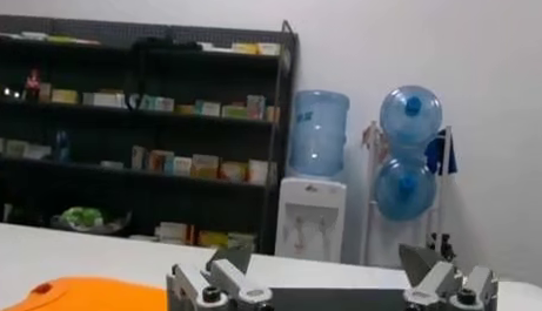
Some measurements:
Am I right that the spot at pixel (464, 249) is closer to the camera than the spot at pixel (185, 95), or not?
yes
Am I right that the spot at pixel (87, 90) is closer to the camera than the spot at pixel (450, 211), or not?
no
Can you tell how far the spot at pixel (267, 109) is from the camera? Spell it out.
two hundred eight centimetres
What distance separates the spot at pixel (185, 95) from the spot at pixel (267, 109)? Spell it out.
fifty centimetres
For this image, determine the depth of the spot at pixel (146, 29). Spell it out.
two hundred thirty-two centimetres
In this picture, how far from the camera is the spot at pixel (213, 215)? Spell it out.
two hundred eighteen centimetres
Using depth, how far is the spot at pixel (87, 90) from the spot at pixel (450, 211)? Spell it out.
two hundred eighteen centimetres
